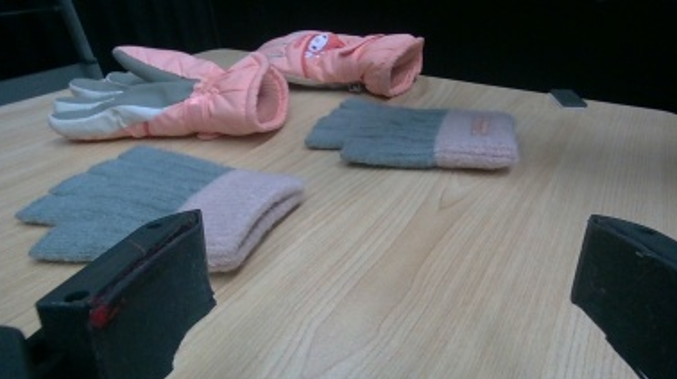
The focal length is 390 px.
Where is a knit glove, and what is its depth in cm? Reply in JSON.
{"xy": [384, 136], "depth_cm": 28.6}
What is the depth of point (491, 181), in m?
0.254
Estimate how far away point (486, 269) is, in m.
0.188
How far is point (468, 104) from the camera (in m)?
0.373
